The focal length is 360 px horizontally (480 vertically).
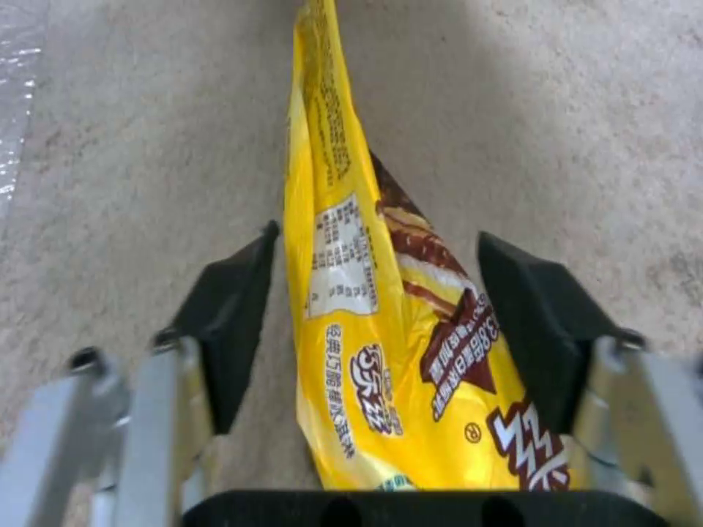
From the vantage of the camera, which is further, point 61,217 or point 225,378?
point 61,217

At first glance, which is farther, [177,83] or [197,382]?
[177,83]

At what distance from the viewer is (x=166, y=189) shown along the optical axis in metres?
0.17

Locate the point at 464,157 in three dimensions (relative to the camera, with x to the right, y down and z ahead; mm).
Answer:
(62, -44, 197)

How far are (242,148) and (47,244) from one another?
0.09 m

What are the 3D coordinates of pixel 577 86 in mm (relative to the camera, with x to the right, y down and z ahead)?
(148, -87, 233)

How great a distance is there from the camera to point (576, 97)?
0.23 metres

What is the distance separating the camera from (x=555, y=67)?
0.24m

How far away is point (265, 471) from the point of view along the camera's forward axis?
12.9cm

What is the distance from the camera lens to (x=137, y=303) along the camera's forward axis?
0.15 meters

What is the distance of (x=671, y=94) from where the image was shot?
236 mm

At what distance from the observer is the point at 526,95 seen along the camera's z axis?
0.739 feet

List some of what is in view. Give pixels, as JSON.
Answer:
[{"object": "yellow wrapper", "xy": [381, 308]}]

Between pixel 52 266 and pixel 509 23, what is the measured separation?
0.30 meters

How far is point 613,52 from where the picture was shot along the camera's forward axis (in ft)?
0.83

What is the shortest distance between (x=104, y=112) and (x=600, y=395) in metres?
0.24

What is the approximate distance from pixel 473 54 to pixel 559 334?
0.666 feet

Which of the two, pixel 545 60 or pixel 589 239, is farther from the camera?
pixel 545 60
